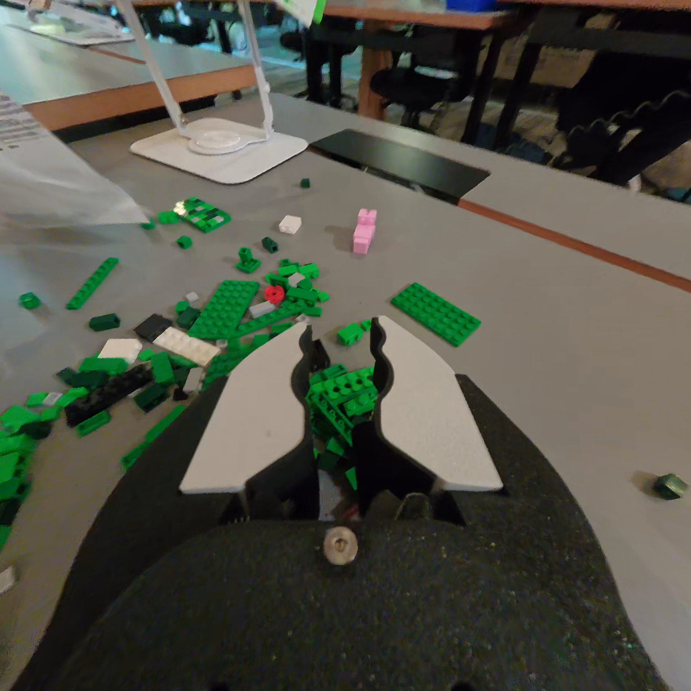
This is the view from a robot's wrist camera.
- Checking: how far is the spot at x=184, y=20 from my camera right now? Use cm.
- Maybe 302.3 cm.
- What's the camera's distance to the spot at x=113, y=165? Use cm.
- Maybe 39.6 cm.
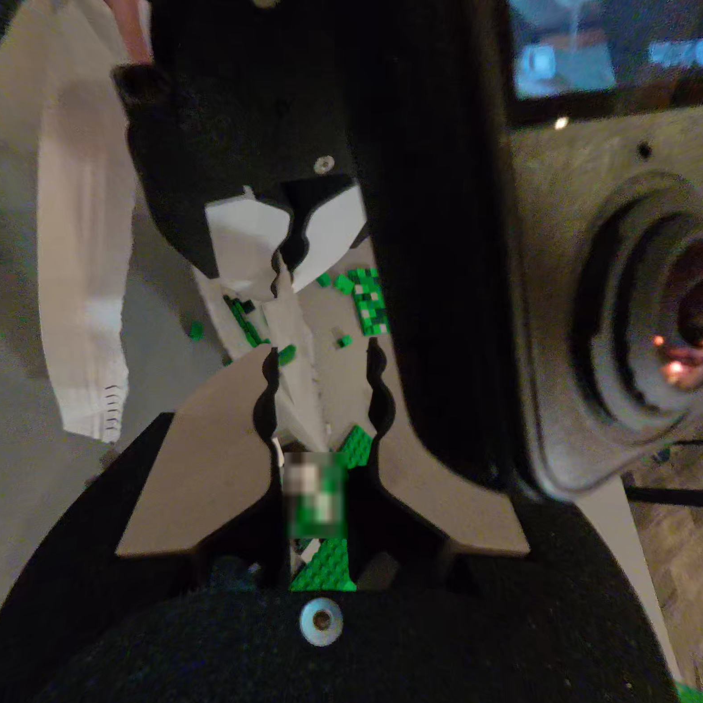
- Checking: how far is the spot at x=360, y=237 from my camera right now? Use cm.
- Maybe 15.2 cm.
- What's the camera's distance to the spot at x=266, y=700? Use cm.
- Maybe 4.0 cm.
